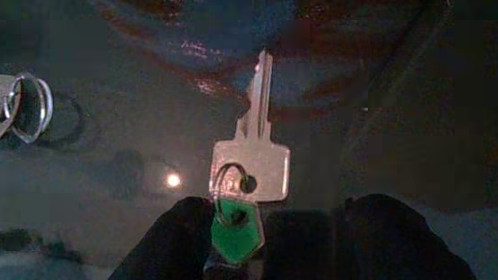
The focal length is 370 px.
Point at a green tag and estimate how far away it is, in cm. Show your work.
Position in the image: (237, 239)
Edges: (238, 201), (238, 262)
Span in the image = 262 - 201 = 61 px
Physical span: about 1.9 cm
Distance from the camera = focal length * physical span / span in the image = 370 * 1.9 / 61 = 11.5 cm
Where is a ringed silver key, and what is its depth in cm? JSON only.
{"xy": [265, 160], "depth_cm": 12.0}
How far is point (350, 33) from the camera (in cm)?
13.2
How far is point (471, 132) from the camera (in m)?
0.118
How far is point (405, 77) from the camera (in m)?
0.125
